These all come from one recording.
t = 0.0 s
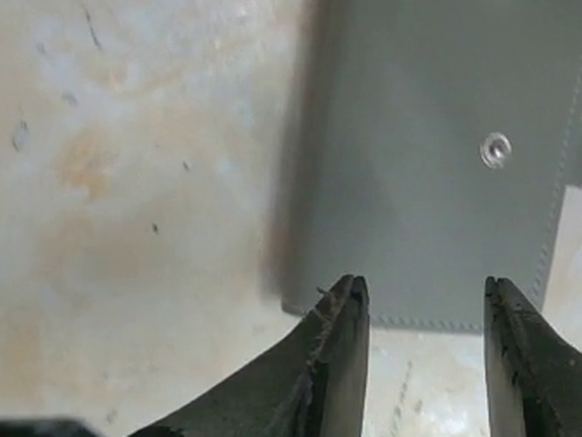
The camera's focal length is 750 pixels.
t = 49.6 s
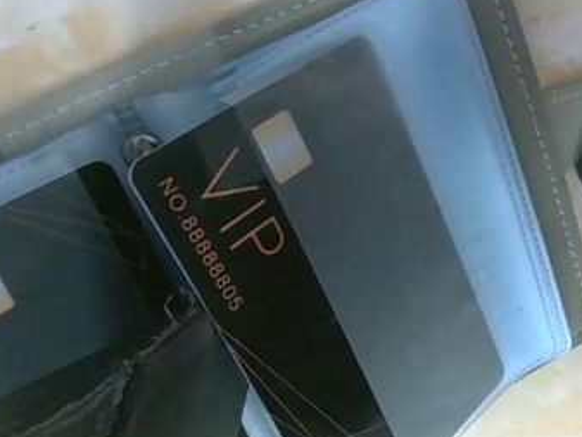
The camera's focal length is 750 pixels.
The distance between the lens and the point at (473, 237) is 15.2 centimetres.
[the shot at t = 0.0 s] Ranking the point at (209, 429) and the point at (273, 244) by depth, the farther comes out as the point at (273, 244).
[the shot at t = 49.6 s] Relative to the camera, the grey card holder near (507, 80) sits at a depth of 14.6 centimetres.
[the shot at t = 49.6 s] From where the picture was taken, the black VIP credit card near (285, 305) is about 13.5 centimetres away.
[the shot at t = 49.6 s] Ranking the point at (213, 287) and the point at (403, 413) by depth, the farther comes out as the point at (403, 413).
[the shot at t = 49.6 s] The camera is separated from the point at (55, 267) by 13.2 centimetres.
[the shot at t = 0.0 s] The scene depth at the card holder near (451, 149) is 19.4 centimetres.
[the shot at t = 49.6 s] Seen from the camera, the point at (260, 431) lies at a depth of 15.2 centimetres.
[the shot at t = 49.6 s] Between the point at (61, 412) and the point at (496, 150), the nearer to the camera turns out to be the point at (61, 412).
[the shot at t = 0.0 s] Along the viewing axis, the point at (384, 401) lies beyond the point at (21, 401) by 3.9 centimetres.
